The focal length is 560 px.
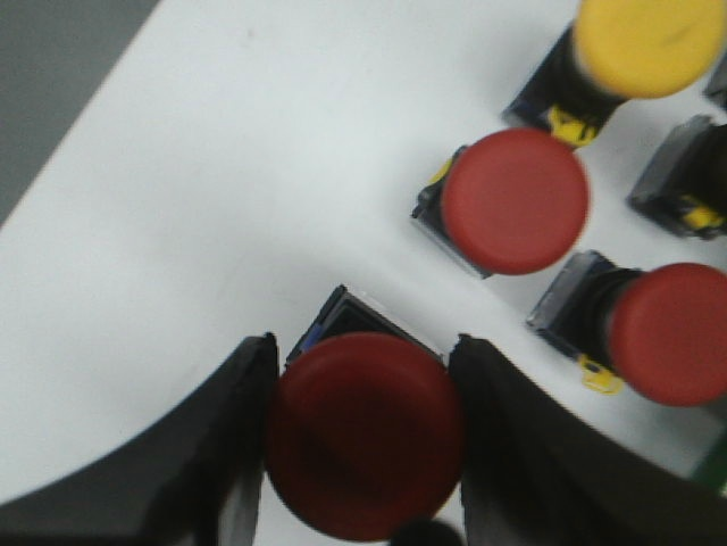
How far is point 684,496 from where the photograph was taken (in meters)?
0.066

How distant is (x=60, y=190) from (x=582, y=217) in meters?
0.188

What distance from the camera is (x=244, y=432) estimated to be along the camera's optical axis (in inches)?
3.84

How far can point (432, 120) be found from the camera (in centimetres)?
21.9

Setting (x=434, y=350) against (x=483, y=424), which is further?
(x=434, y=350)

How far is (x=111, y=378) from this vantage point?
8.57 inches

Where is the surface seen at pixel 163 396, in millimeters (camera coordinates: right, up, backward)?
(-78, -58, -218)

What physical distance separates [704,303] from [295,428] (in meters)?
0.109

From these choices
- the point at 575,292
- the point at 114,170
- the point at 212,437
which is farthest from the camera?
the point at 114,170

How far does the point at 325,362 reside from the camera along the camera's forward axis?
4.17 inches

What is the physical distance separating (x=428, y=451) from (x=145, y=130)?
17.0cm

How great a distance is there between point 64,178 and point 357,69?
121 millimetres

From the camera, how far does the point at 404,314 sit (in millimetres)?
220

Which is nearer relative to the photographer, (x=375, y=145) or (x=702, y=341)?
(x=702, y=341)

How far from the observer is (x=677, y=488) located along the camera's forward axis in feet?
0.222

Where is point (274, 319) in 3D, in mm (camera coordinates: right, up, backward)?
(-35, -28, -219)

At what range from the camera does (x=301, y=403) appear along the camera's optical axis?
0.105 meters

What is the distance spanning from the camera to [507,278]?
0.220 m

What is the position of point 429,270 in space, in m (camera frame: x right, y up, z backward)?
(0.026, -0.009, -0.220)

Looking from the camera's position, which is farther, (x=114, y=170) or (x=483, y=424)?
(x=114, y=170)

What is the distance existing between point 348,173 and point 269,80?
47 millimetres

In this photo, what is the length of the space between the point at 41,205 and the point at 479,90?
17.6 centimetres

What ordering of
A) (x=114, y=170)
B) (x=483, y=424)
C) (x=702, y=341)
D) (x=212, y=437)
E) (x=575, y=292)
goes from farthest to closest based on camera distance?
(x=114, y=170)
(x=575, y=292)
(x=702, y=341)
(x=483, y=424)
(x=212, y=437)
